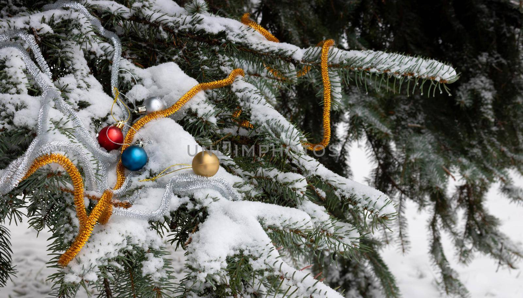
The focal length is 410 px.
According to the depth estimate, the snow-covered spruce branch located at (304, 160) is 75.3cm from the camera.
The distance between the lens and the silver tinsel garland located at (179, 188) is 67.2cm.
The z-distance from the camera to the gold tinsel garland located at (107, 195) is 61.8cm.
